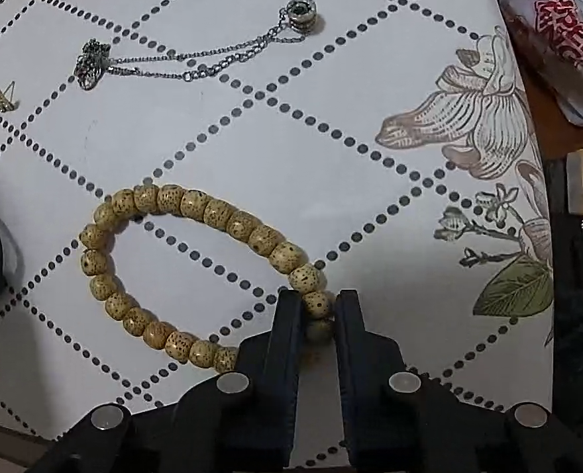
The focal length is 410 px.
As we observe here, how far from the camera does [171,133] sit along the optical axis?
133 millimetres

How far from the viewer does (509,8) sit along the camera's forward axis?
46.6 centimetres

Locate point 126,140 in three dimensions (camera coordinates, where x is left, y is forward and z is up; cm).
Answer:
(5.9, 13.4, 3.3)

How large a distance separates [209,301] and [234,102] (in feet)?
0.220

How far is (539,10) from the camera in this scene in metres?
0.405

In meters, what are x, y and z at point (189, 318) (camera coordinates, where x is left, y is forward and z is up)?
(0.034, 0.133, -0.028)

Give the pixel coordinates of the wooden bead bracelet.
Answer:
(188, 266)

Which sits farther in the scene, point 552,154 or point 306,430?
point 552,154

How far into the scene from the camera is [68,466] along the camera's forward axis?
0.176 ft

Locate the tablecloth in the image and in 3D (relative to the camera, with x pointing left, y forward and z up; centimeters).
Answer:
(320, 48), at (-0.9, 12.8, 6.4)

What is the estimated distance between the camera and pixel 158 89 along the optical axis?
0.437 ft

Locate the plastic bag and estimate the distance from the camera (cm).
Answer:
[579, 42], 36.5 cm

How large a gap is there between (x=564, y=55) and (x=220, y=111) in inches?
19.15

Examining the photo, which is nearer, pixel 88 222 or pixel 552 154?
pixel 88 222

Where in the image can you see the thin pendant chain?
(188,61)

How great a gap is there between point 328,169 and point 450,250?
47 mm

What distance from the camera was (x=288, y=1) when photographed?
129 millimetres

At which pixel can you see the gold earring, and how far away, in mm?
(2, 99), 140 mm

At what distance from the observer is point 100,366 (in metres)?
0.136

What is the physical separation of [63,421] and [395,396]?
0.460 ft

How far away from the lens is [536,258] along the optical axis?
0.123 m

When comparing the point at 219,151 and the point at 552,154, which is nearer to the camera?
the point at 219,151
